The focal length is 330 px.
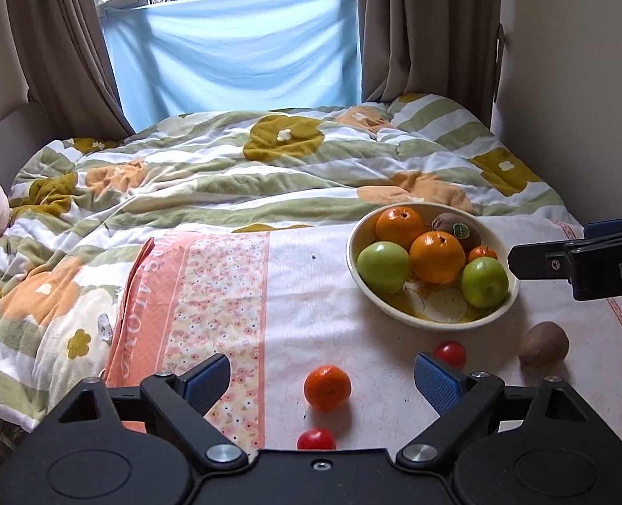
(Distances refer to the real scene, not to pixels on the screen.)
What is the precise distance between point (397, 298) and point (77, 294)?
70.3cm

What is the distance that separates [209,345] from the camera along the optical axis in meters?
0.316

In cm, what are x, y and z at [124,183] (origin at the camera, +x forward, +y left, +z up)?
(91.4, 58.4, 22.7)

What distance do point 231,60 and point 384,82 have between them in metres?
0.686

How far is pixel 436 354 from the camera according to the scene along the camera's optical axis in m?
0.271

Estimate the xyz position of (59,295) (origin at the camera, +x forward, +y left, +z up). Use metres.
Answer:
(0.623, 0.604, -0.086)

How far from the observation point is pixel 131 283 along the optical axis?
36.7cm

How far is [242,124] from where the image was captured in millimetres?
1087

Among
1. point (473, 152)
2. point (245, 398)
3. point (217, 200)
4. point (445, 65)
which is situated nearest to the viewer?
point (245, 398)

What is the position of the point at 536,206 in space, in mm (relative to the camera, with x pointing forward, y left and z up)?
(693, -564, 130)

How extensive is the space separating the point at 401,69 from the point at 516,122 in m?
0.528

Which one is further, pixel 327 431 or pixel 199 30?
pixel 199 30

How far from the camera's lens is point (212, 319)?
0.340m

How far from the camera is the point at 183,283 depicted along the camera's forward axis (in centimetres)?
38.3

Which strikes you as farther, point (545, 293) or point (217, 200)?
point (217, 200)

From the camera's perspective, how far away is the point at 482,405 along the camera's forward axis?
74 mm

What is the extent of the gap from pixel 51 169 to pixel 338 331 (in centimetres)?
126.2

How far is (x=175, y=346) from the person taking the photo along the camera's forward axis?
31.5 centimetres

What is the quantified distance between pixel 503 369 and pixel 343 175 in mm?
676

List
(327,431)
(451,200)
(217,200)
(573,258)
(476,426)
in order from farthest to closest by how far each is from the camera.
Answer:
(217,200) > (451,200) > (327,431) > (573,258) > (476,426)

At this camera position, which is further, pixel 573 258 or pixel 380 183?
pixel 380 183

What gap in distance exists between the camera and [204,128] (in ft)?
3.668

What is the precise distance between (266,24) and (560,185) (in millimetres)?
1350
